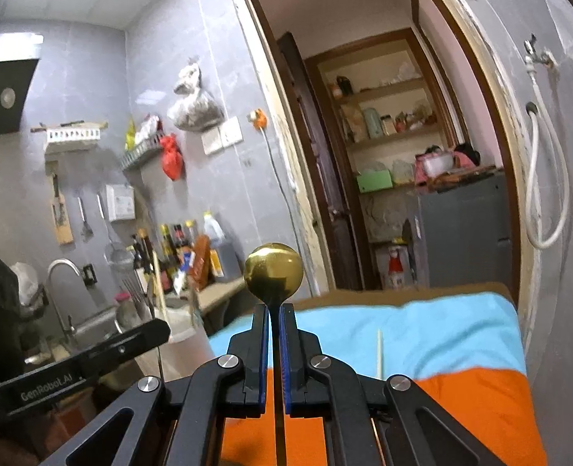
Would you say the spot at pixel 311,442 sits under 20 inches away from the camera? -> Yep.
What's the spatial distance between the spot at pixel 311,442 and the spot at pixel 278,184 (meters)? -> That's roughly 0.724 meters.
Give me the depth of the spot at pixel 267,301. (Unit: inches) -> 4.7 inches.
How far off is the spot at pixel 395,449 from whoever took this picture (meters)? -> Depth: 0.047 meters.
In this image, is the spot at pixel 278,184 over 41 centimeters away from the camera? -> Yep.
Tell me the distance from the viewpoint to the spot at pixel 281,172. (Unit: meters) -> Depth: 0.804 meters.
